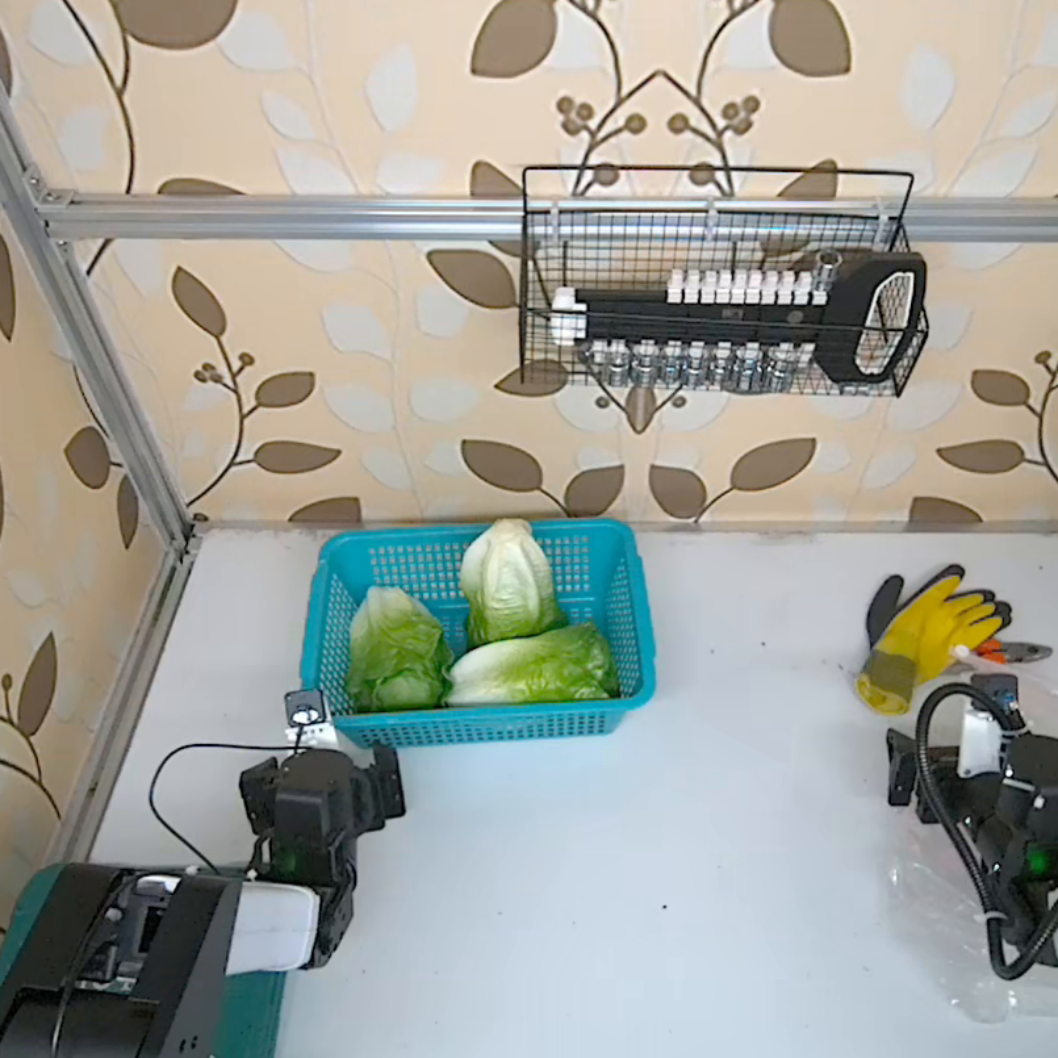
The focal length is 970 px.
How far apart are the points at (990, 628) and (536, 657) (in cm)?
51.7
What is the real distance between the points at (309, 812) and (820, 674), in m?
0.601
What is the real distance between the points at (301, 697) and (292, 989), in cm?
26.9
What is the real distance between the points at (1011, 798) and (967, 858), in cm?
5.8
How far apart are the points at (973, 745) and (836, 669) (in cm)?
27.3
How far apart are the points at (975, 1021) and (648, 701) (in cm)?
40.2
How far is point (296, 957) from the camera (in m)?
0.663
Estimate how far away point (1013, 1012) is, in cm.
83.8
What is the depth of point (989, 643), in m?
1.079
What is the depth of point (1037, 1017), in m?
0.838
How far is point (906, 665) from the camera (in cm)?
106.1
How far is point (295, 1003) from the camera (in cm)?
86.8
